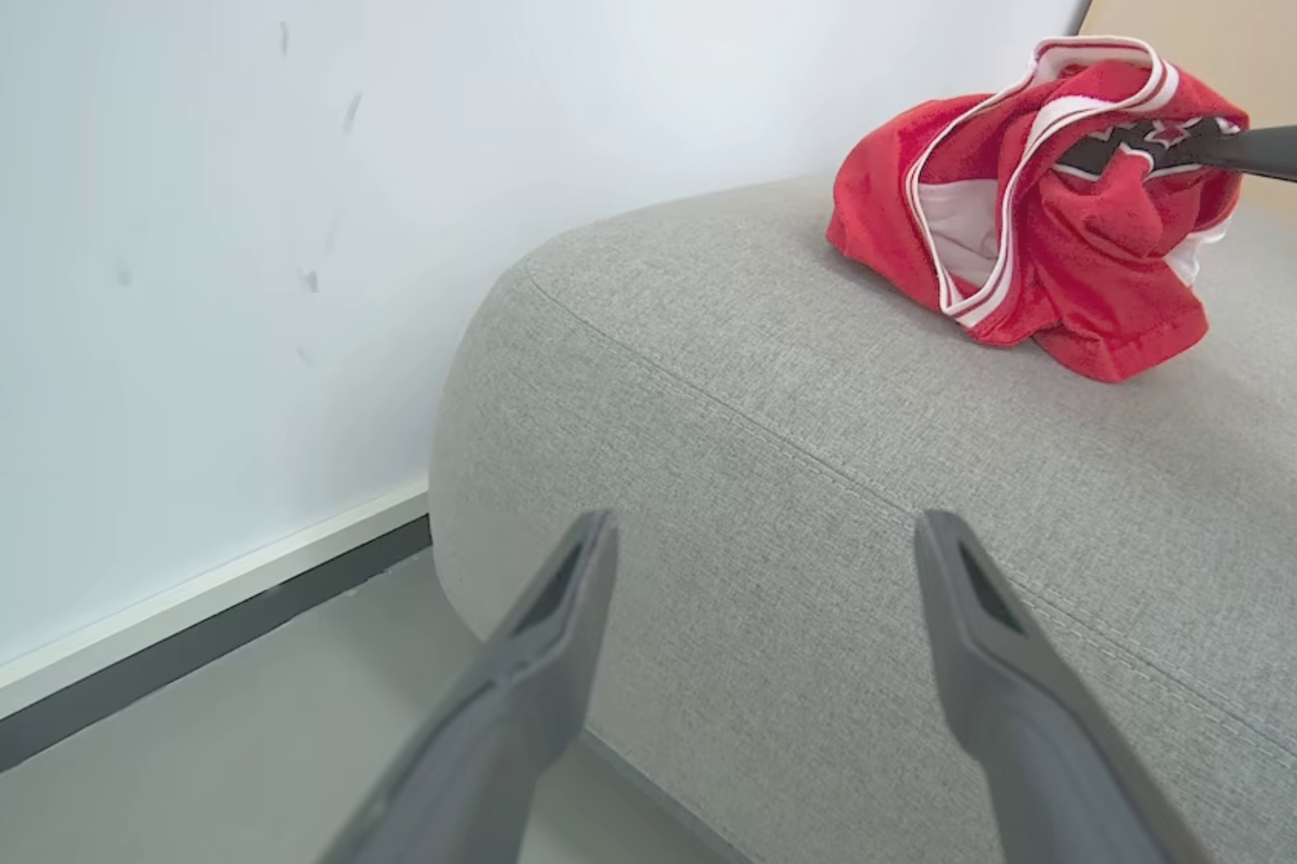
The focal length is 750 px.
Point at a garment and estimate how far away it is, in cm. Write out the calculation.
Position in the image: (1028, 244)
Edges: (992, 343), (1092, 39)
Apparent size = √((1092 − 992)² + (343 − 39)²) = 320 px
Actual size ≈ 14.7 cm
Depth = focal length × actual size ÷ apparent size = 750 × 14.7 ÷ 320 = 34.5 cm
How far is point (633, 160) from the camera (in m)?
0.580
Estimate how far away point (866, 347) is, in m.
0.342
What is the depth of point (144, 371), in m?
0.371
